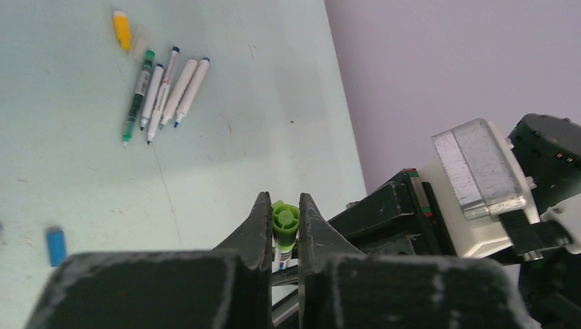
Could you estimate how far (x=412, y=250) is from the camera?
15.8 centimetres

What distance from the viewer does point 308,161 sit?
1.762 feet

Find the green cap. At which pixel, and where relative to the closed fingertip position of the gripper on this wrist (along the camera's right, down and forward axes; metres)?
(285, 223), offset (0.000, 0.005, -0.033)

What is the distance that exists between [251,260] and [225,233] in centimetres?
34.2

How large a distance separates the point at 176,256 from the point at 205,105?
39.1cm

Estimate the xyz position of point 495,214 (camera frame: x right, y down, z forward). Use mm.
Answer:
(81, 20, 117)

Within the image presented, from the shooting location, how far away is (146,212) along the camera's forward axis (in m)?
0.330

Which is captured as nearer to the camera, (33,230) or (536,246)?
(536,246)

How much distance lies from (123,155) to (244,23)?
0.284 m

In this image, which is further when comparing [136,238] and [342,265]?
[136,238]

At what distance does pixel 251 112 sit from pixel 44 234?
0.951 ft

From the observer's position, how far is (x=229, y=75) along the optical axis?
17.12 inches

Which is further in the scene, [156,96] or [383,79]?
[383,79]

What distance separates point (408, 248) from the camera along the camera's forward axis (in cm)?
16.1

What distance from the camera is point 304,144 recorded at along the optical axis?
535mm

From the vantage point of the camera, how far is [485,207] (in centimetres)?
11.6

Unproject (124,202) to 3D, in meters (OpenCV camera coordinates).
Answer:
(-0.182, 0.040, 0.316)

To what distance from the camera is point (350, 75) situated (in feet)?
2.238
